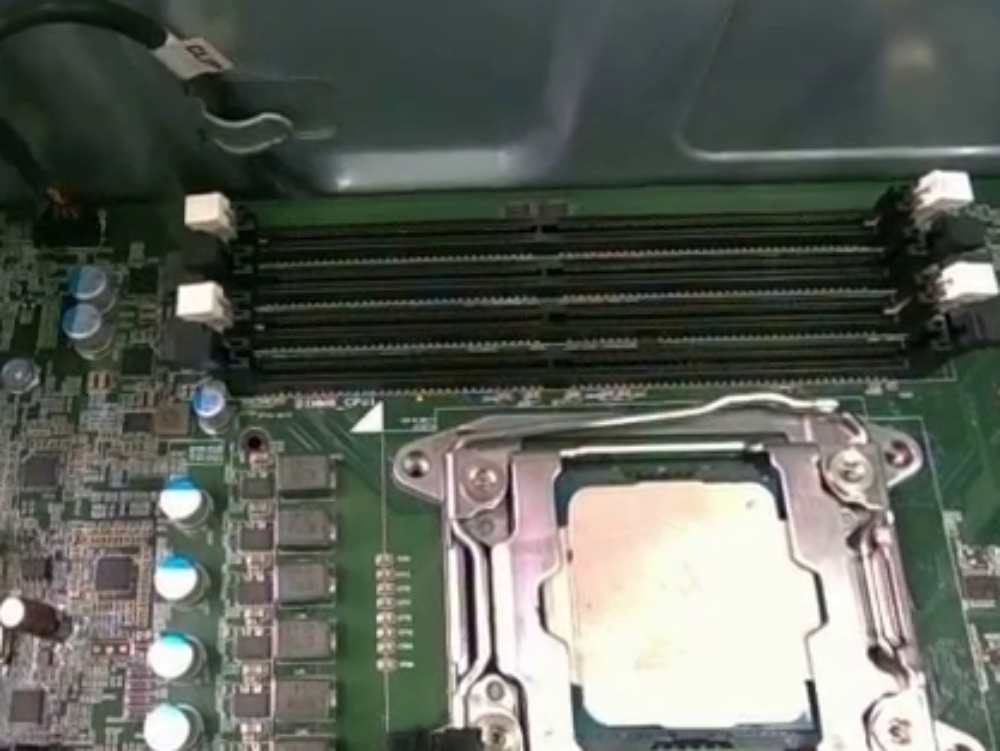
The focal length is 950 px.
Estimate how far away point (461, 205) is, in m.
0.210
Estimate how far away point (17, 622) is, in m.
0.171
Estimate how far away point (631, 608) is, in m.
0.172
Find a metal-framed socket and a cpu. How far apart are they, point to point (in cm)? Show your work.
Metal-framed socket: pixel (483, 533), depth ≈ 18.2 cm
Cpu: pixel (687, 603), depth ≈ 17.1 cm
Difference across the image ≈ 3.7 cm
Depth difference = 18.2 - 17.1 = 1.1 cm
Total distance = √(difference across the image² + depth difference²) = √(3.7² + 1.1²) = 3.9 cm
